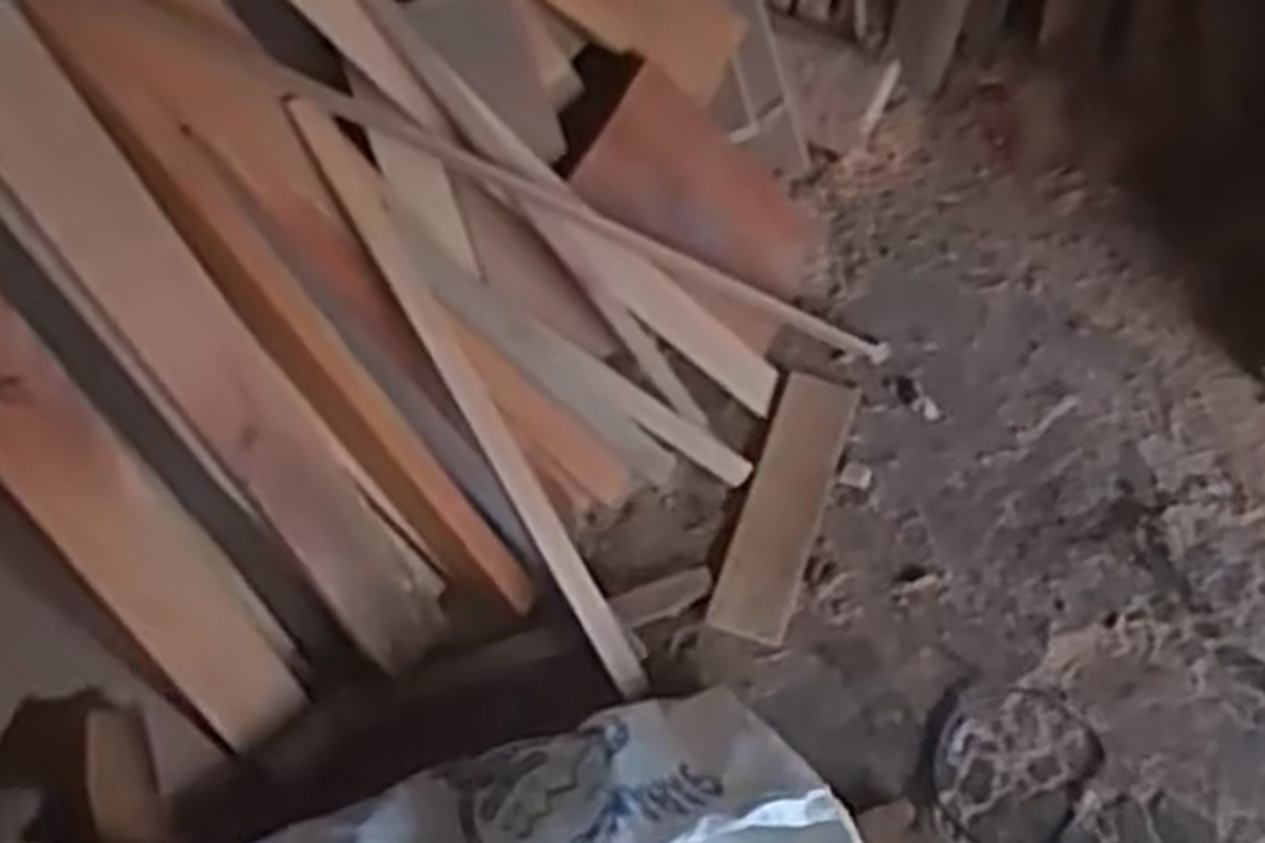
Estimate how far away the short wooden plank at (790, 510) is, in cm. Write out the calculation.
Opposite edges: (821, 377), (741, 639)
Actual span ≈ 28.3 cm
Span in the image = √((821 - 741)² + (639 - 377)²) = 274 px
Focal length ≈ 1460 px
Depth = focal length · actual span / span in the image = 1460 · 28.3 / 274 = 150.8 cm
